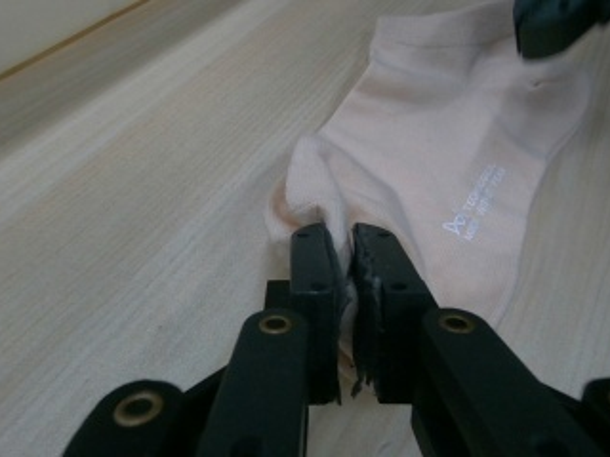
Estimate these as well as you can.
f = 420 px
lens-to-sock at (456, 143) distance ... 162 millimetres
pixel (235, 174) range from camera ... 151 millimetres
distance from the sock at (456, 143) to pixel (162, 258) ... 117 millimetres
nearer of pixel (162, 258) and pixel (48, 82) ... pixel (162, 258)
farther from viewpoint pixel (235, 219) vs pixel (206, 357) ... pixel (235, 219)
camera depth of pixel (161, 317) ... 123 millimetres
